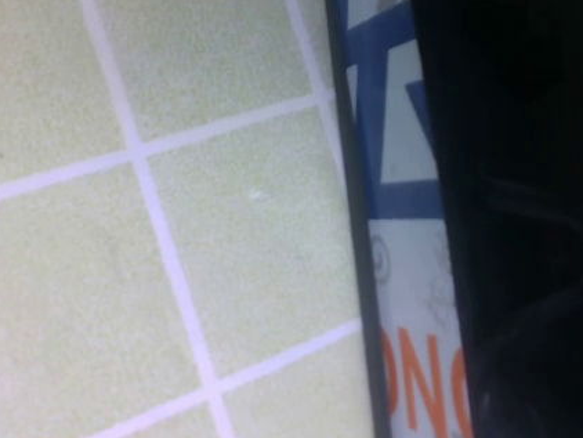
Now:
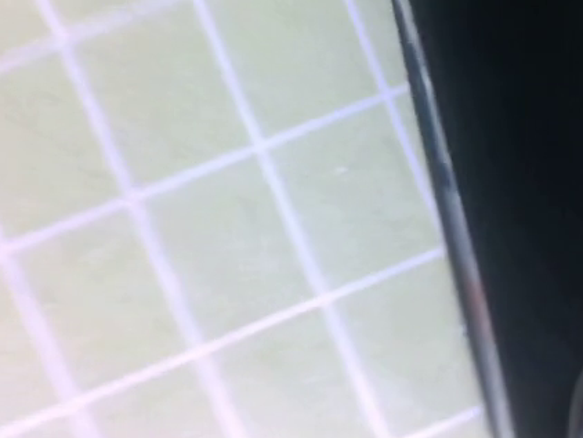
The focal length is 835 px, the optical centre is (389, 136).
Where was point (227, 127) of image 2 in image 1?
[90, 118]
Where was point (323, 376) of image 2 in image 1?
out of view
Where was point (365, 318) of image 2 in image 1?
[272, 415]
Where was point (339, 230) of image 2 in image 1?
[245, 282]
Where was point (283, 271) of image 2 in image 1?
[157, 345]
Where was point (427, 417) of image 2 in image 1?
out of view
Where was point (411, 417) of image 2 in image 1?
out of view
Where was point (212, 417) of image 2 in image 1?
out of view
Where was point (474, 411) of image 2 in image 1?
out of view
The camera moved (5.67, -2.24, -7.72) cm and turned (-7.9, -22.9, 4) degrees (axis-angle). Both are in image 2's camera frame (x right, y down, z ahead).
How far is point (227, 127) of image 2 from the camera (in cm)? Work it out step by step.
Same point in image 1: (90, 118)
Lens distortion: small
With the camera's turn undone = (90, 118) rotated by (7.9, 22.9, -4) degrees = (430, 13)
Parallax in x = 430 - 227 = 203 px
Pixels from centre = 430 - 389 = 41 px
Depth = (focal length * move right - pixels from centre * move ahead) / parallax = (835 * 5.67 - 41 * (-7.72)) / 203 = (4734.45 - (-316.52)) / 203 = 5050.97 / 203 = 24.9 cm
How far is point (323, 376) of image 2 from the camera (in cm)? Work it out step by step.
Same point in image 1: out of view, so can't triangulate
Depth ≈ 25.2 cm
